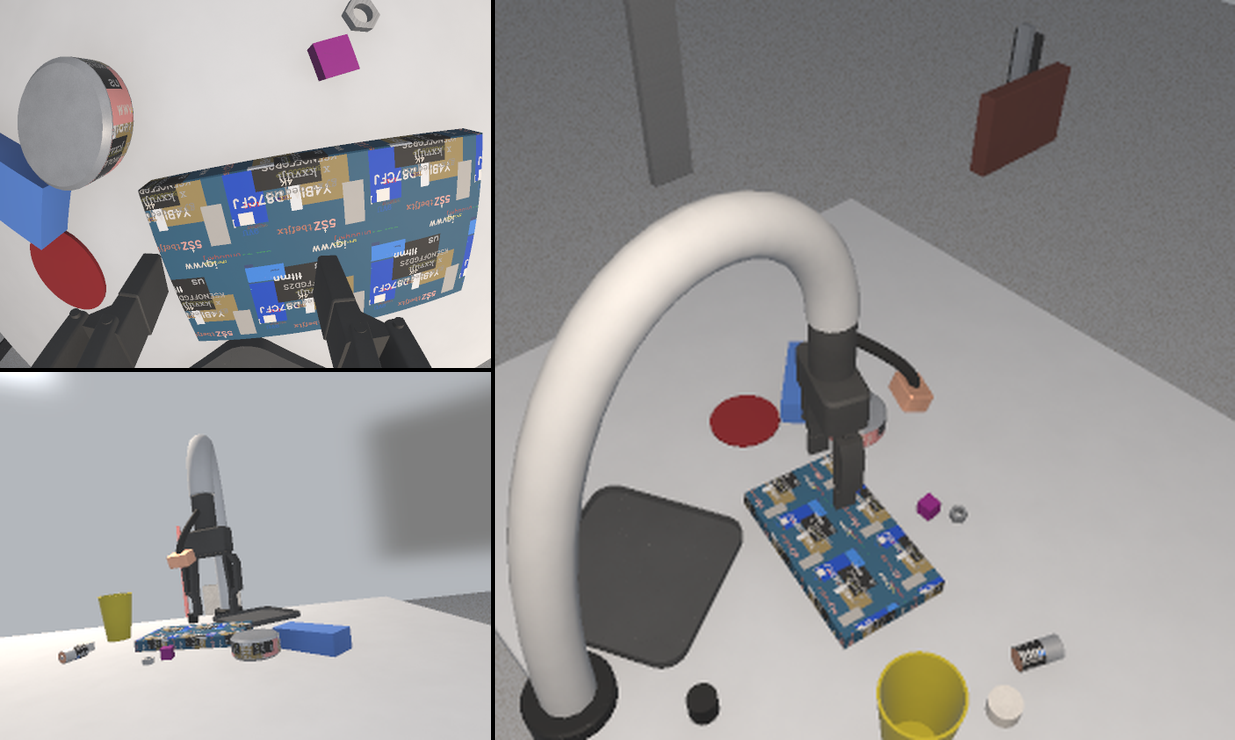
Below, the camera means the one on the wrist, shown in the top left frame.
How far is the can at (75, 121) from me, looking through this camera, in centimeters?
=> Roughly 13 cm from the viewpoint.
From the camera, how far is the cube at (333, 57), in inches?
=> 5 in, roughly.
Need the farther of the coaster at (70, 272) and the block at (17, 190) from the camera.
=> The coaster, I'd say.
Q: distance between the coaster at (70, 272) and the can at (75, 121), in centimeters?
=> Close to 15 cm.
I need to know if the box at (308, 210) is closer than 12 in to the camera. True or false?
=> True
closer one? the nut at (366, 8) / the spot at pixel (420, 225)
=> The nut at (366, 8) is the nearer one.
